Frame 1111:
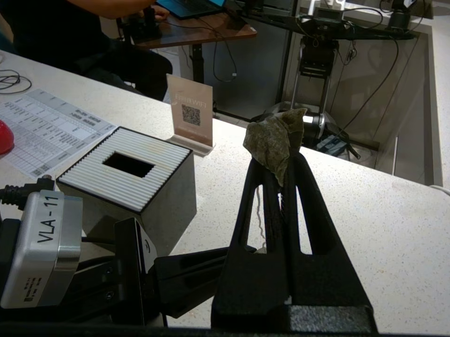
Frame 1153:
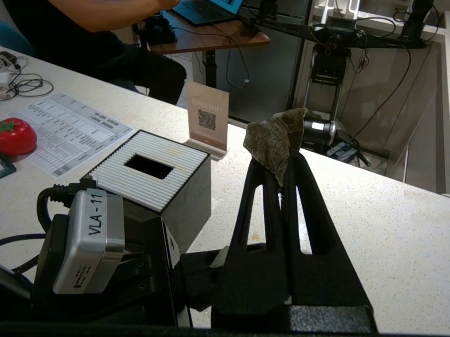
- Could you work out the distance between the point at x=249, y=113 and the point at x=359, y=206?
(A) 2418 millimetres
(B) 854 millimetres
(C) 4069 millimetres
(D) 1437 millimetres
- D
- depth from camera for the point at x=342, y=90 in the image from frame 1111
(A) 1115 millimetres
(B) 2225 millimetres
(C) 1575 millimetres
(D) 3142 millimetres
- C
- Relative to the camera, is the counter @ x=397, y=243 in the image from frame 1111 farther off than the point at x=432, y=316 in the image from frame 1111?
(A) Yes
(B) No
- A
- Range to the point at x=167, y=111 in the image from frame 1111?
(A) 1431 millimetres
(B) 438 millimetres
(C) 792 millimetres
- C
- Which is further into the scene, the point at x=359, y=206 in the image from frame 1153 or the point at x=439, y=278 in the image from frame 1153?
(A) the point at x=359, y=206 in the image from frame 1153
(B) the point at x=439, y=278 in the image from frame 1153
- A
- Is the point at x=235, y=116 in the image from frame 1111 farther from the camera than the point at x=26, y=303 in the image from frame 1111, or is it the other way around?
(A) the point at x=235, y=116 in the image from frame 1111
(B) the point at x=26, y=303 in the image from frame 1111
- A
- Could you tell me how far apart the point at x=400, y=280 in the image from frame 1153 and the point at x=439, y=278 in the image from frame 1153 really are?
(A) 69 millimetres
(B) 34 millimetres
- A
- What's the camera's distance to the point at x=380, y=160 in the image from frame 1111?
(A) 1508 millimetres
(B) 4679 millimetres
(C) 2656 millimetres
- A
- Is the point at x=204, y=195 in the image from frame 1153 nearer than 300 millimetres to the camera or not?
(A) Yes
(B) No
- B
